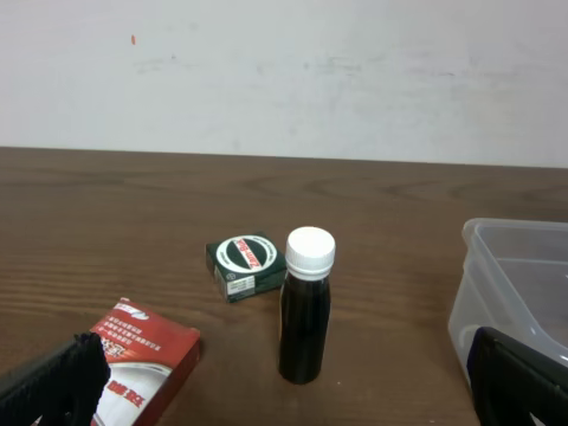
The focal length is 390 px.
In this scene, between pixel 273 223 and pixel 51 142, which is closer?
pixel 273 223

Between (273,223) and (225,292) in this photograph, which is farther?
(273,223)

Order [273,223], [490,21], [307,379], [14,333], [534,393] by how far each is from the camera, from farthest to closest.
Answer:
[490,21] > [273,223] > [14,333] > [307,379] > [534,393]

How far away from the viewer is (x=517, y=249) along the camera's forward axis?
0.295m

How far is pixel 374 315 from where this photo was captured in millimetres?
336

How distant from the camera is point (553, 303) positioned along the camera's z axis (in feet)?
1.077

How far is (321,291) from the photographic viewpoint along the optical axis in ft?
0.781

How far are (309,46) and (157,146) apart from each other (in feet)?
0.914

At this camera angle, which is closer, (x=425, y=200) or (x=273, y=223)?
(x=273, y=223)

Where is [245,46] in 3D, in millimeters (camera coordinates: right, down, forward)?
(-54, -232, 534)

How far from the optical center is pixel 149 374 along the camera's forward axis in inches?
9.37

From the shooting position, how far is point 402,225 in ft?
1.525

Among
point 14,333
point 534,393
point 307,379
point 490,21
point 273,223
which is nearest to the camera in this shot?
point 534,393

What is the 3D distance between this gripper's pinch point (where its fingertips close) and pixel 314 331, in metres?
0.160

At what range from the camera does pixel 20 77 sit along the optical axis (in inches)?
21.82

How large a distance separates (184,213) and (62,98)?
0.968 feet

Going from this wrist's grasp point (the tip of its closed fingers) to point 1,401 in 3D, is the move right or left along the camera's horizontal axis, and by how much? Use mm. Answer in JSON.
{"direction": "left", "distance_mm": 43}

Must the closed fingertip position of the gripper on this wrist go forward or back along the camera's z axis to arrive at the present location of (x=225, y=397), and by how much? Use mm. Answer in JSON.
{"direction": "forward", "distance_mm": 168}

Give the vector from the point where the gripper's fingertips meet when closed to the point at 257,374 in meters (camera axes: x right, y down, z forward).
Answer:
(-0.017, 0.084, 0.185)

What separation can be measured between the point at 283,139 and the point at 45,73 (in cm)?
36.2

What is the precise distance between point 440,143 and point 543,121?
0.156 m

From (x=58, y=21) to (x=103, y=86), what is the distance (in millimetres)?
97

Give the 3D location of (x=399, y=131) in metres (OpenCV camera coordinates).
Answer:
(0.179, -0.126, 0.601)

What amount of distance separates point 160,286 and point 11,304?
0.125m

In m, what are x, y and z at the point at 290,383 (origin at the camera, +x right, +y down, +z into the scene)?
(0.005, 0.123, 0.275)

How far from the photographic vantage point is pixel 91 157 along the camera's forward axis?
58.6cm

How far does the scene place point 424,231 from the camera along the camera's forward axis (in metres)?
0.457
